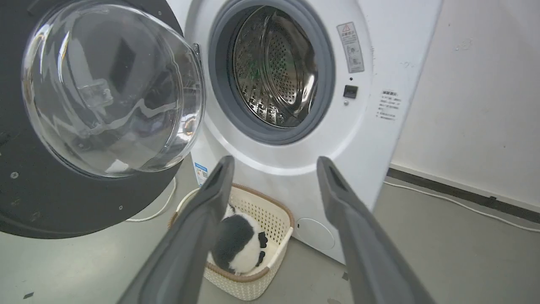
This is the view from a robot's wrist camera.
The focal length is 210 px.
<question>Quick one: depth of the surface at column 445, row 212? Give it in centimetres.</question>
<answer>That's 75.0 cm.</answer>
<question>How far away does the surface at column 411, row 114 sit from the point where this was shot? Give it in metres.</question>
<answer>Close to 0.774 m.</answer>
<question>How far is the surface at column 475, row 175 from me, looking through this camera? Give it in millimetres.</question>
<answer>The surface at column 475, row 175 sits about 737 mm away.</answer>
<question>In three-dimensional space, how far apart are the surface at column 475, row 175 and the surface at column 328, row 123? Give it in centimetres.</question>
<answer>Best guess: 72.9 cm.</answer>
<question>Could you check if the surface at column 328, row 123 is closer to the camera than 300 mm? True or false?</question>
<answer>false</answer>
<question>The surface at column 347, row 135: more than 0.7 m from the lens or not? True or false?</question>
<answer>false</answer>
